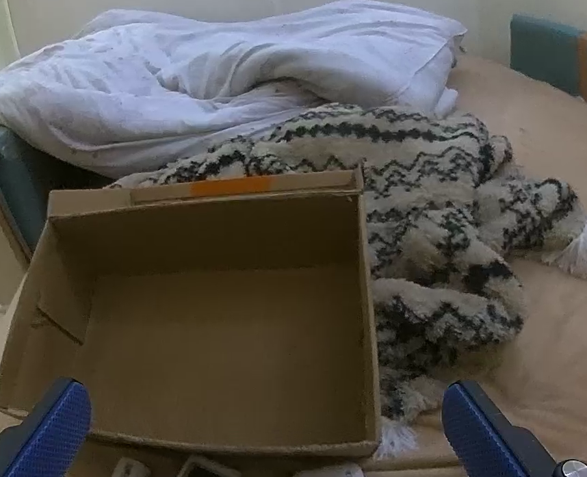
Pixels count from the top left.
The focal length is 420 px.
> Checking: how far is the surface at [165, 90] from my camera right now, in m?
0.860 m
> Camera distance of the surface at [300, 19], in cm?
127.1 cm
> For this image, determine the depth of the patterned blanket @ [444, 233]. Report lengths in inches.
14.8 in
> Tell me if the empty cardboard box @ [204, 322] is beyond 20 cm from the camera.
yes
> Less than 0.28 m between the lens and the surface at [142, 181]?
no
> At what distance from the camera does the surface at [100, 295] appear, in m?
0.409 m
